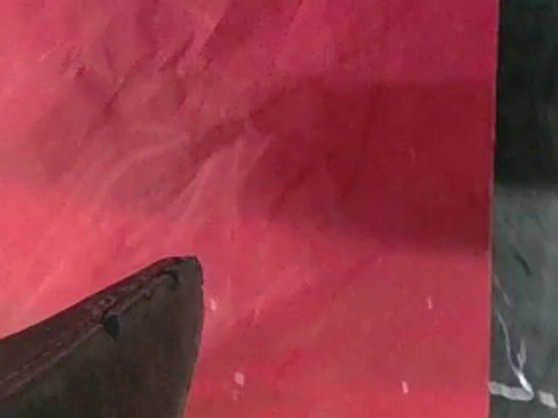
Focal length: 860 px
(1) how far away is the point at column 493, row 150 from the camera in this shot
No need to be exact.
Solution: 15 centimetres
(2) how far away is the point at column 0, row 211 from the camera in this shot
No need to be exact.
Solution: 20 centimetres
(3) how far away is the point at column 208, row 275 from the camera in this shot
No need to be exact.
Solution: 19 centimetres
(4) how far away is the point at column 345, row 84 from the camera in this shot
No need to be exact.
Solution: 15 centimetres
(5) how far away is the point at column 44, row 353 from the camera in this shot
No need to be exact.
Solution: 11 centimetres
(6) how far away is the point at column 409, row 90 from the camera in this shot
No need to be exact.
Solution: 15 centimetres
